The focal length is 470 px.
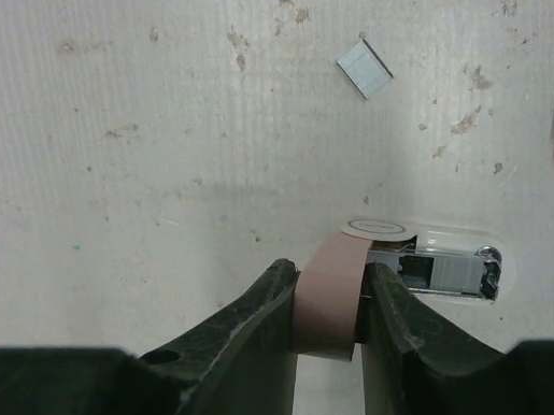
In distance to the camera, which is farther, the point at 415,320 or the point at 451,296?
the point at 451,296

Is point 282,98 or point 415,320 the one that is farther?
point 282,98

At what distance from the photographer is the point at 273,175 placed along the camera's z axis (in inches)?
7.23

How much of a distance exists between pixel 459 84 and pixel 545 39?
0.109 ft

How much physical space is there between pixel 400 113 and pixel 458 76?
0.080ft

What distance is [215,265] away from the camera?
19.5cm

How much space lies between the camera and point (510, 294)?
171 millimetres

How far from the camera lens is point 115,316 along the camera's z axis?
0.688 feet

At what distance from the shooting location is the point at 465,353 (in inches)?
2.80

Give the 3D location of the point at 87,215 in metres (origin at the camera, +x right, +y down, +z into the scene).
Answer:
(-0.077, 0.003, 0.204)

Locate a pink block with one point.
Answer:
(327, 316)

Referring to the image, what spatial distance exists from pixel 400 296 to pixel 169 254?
0.119m

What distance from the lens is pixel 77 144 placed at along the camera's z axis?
0.654 ft

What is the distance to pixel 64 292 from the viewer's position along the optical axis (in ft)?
0.699

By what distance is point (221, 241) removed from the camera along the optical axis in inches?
7.60

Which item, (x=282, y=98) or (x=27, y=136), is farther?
(x=27, y=136)

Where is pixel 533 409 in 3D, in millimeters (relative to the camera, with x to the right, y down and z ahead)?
(18, 14, 30)

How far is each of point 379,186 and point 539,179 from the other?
5.9 cm
